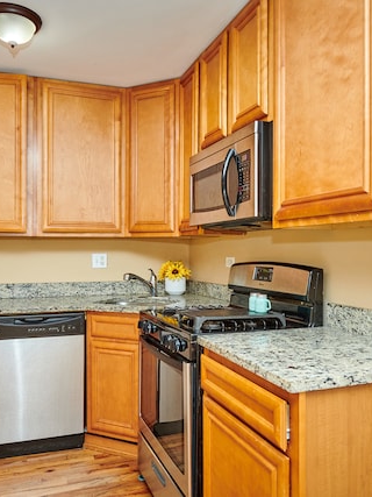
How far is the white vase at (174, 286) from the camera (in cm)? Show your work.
Edges: (164, 286), (186, 286)
True size ≈ 16.4 cm
Size in pixels = 186 − 164 = 22 px
Focal length ≈ 400 px
Depth = focal length × true size / size in pixels = 400 × 16.4 / 22 = 298.2 cm
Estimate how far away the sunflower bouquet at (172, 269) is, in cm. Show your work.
Edges: (158, 272), (190, 270)
True size ≈ 23.7 cm
Size in pixels = √((190 − 158)² + (272 − 270)²) = 32 px
Depth = focal length × true size / size in pixels = 400 × 23.7 / 32 = 296.2 cm
